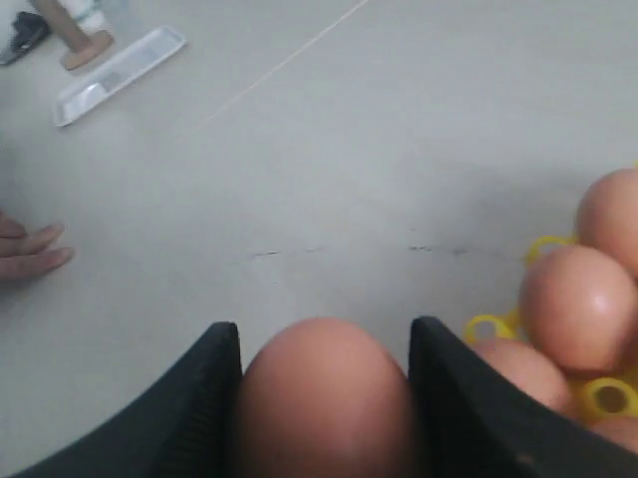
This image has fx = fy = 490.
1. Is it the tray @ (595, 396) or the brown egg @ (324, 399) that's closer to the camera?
The brown egg.
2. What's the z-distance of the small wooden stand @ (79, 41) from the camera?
1.082 m.
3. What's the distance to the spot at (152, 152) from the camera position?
0.590 m.
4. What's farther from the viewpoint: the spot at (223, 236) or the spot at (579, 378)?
The spot at (223, 236).
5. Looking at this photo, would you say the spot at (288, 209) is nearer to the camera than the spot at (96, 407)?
No.
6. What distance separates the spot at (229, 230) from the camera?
0.412 m.
